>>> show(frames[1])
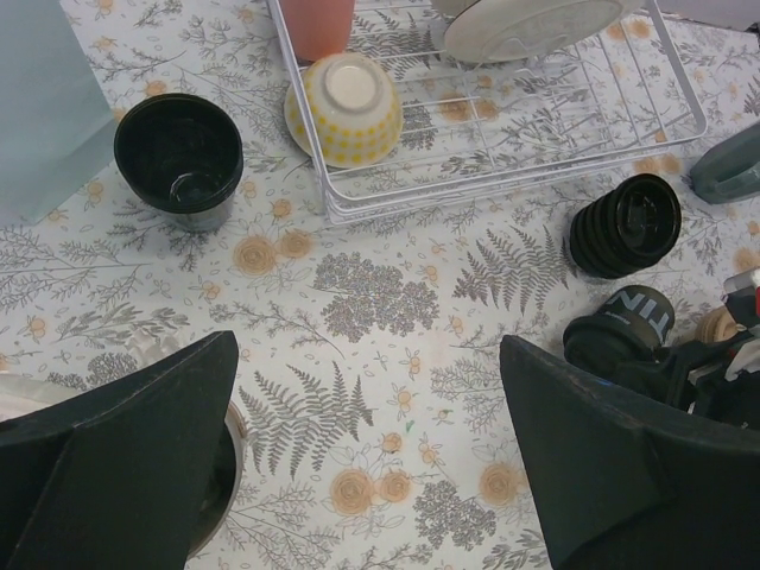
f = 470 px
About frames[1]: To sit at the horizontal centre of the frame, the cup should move right.
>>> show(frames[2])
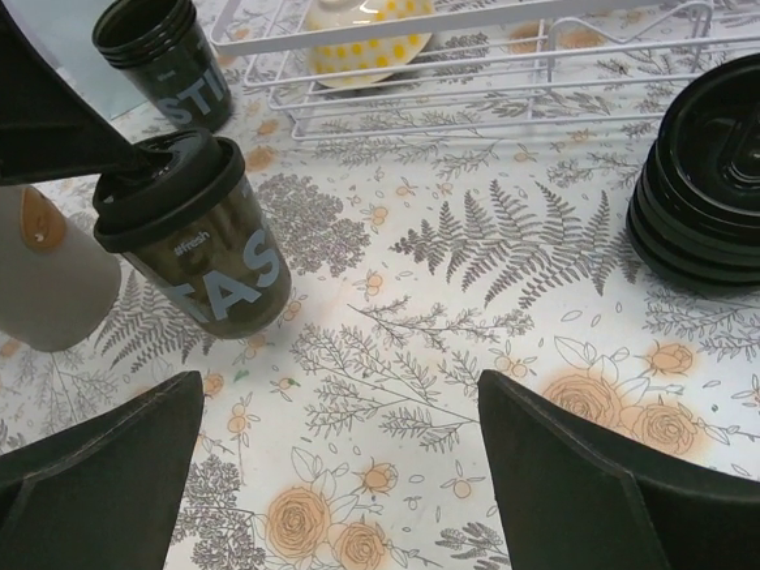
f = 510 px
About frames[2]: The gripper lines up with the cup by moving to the left.
